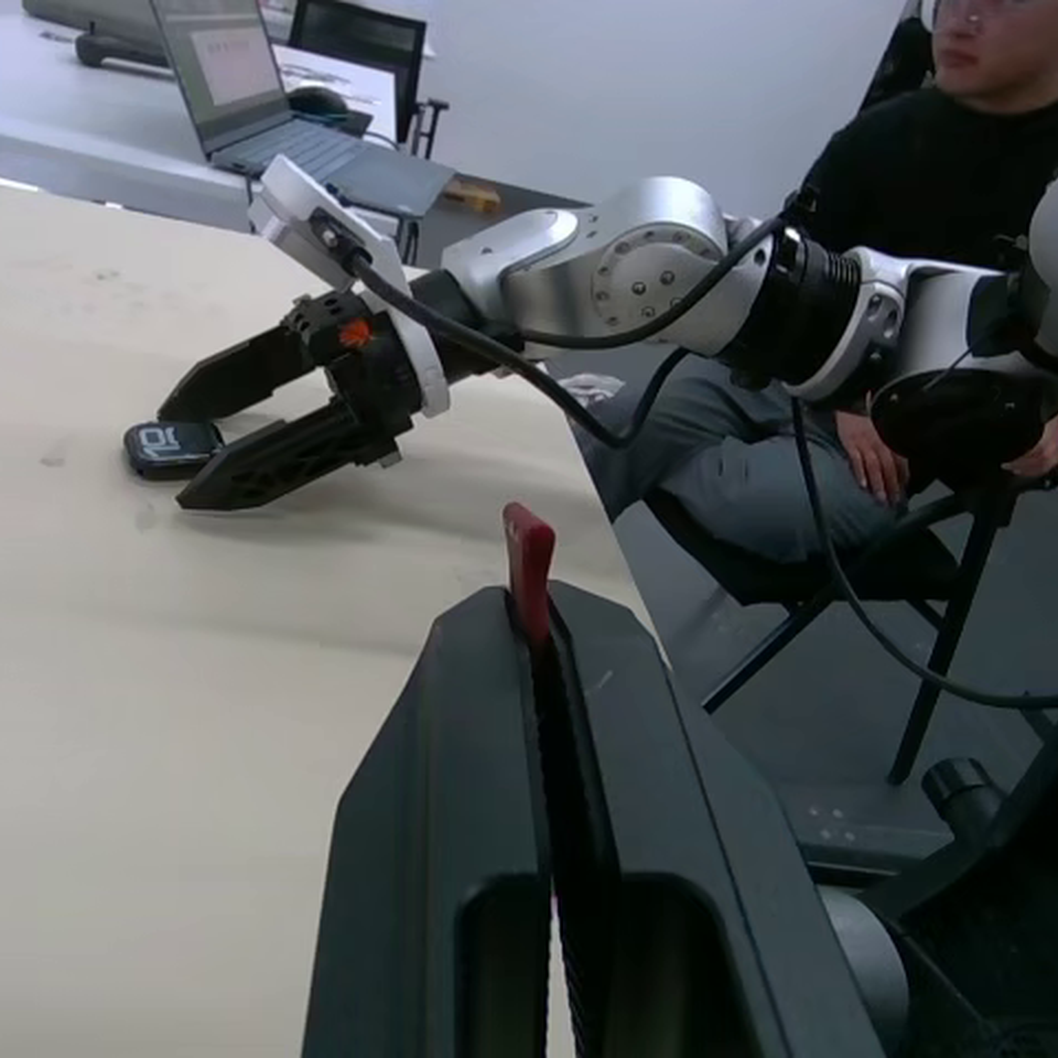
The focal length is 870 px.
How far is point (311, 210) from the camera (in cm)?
31.1
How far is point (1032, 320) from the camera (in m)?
0.315
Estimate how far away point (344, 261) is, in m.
0.323
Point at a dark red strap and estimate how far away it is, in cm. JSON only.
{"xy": [527, 534], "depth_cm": 8.2}
